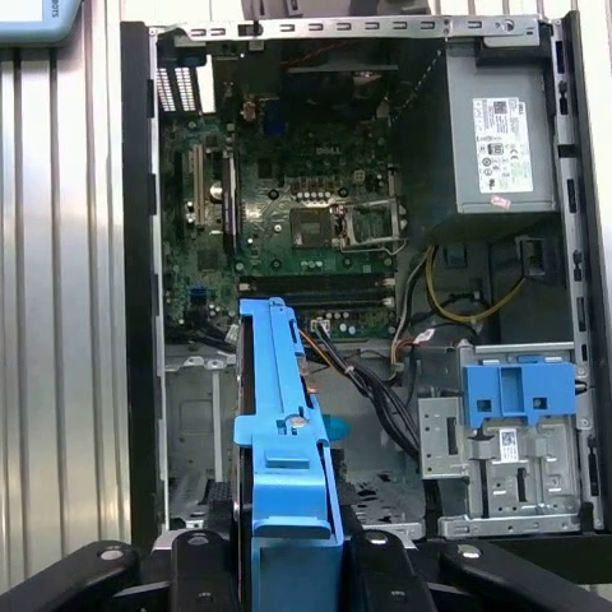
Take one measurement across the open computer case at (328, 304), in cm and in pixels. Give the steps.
Physical span ~ 35.4 cm
Opposite edges: (128, 311), (600, 296)
Span in pixels = sqrt((600 - 128)**2 + (311 - 296)**2) = 472 px
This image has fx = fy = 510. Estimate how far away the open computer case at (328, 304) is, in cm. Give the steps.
Depth = focal length * physical span / span in pixels = 510 * 35.4 / 472 = 38.2 cm
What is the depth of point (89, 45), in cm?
56.7
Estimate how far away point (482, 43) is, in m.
0.39
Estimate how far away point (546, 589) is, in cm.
9.7
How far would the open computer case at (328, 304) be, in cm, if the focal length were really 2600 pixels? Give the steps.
Depth = focal length * physical span / span in pixels = 2600 * 35.4 / 472 = 195.0 cm
